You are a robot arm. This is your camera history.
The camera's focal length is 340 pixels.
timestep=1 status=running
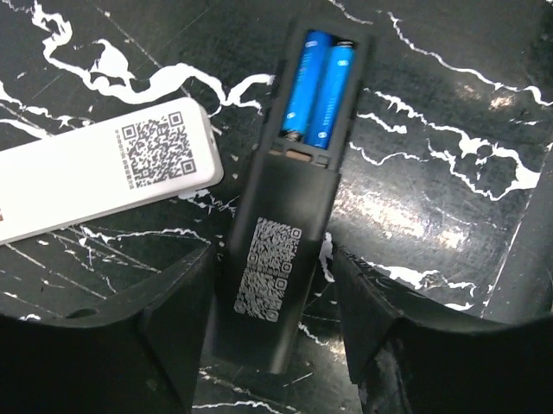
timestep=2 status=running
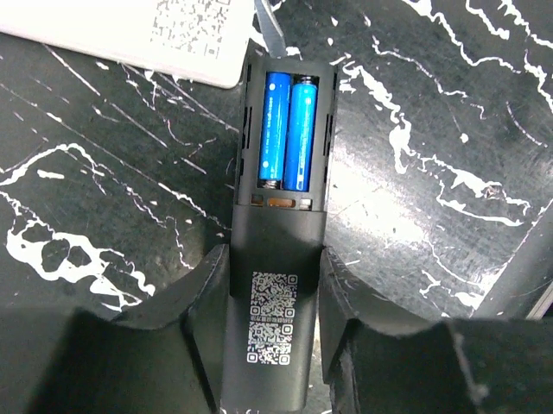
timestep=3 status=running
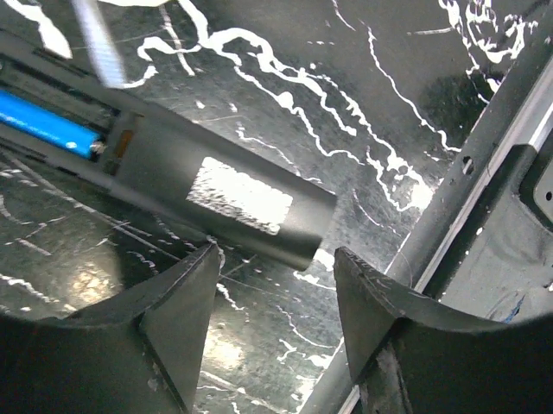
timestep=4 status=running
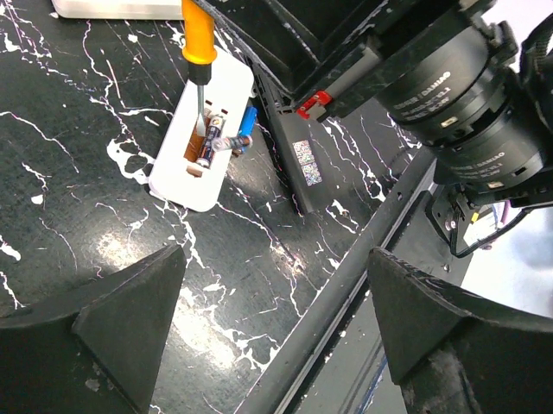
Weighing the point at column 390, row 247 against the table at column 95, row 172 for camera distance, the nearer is the table at column 95, row 172.
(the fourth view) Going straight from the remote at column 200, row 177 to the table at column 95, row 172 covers 68 millimetres.
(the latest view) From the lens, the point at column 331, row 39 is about 154 millimetres away.
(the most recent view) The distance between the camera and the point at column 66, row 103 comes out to 217 millimetres.
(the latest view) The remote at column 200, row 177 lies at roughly 242 millimetres from the camera.
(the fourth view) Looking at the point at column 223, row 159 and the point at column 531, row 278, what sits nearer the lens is the point at column 223, row 159.
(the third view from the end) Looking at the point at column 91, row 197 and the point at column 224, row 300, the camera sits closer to the point at column 224, row 300.
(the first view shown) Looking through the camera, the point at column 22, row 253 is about 159 millimetres away.
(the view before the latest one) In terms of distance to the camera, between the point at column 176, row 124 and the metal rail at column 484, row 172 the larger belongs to the metal rail at column 484, row 172.
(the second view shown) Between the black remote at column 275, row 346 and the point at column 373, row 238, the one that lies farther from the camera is the point at column 373, row 238.
